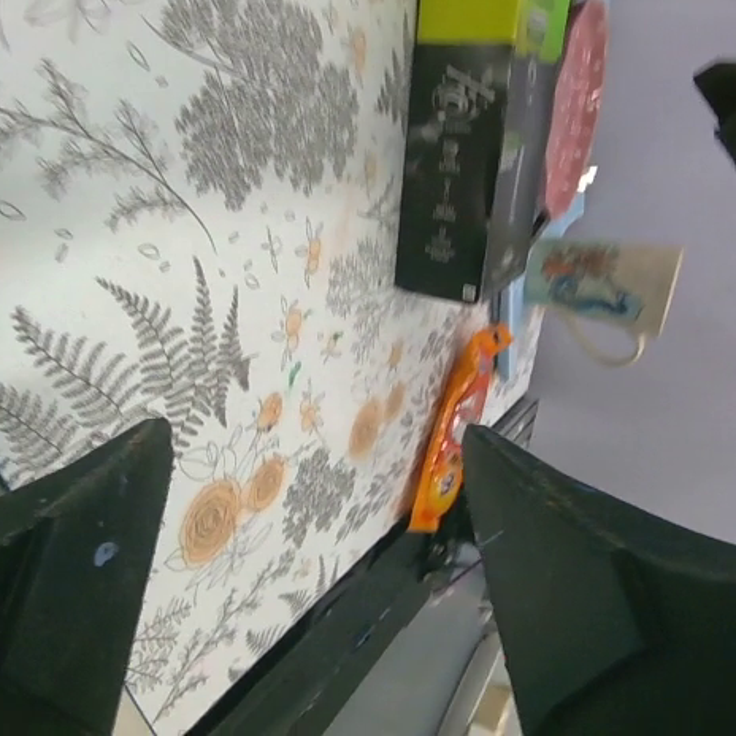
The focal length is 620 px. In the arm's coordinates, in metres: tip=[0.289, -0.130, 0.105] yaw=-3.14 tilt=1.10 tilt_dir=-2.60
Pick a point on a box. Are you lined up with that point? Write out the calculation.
Box: pixel (489, 29)
Going straight down, the gripper lands at: (69, 360)
Offset right in the picture ≈ 0.229 m
Offset up in the picture ≈ 0.107 m
Picture right, in the arm's axes = (cos(yaw), sin(yaw)) = (cos(-3.14), sin(-3.14)) = (-1.000, -0.002)
Picture up, in the arm's axes = (-sin(yaw), cos(yaw)) = (0.002, -1.000)
Move = offset right × picture right + offset up × picture up = 0.229 × (-1.000, -0.002) + 0.107 × (0.002, -1.000) = (-0.229, -0.107) m
Goal = tip + move = (0.289, -0.130) + (-0.229, -0.107) = (0.060, -0.237) m
Length of the move = √((-0.229)² + (-0.107)²) = 0.253 m
Lined up (within 0.02 m)? 0.253 ≥ 0.02, so no
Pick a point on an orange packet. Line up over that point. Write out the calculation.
Orange packet: pixel (468, 383)
Going straight down, the gripper lands at: (69, 360)
Offset right in the picture ≈ 0.346 m
Offset up in the picture ≈ -0.140 m
Picture right, in the arm's axes = (cos(yaw), sin(yaw)) = (cos(-3.14), sin(-3.14)) = (-1.000, -0.002)
Picture up, in the arm's axes = (-sin(yaw), cos(yaw)) = (0.002, -1.000)
Move = offset right × picture right + offset up × picture up = 0.346 × (-1.000, -0.002) + (-0.140) × (0.002, -1.000) = (-0.346, 0.139) m
Goal = tip + move = (0.289, -0.130) + (-0.346, 0.139) = (-0.057, 0.009) m
Length of the move = √((-0.346)² + 0.139²) = 0.373 m
Lined up to begin with (within 0.02 m)? 0.373 ≥ 0.02, so no
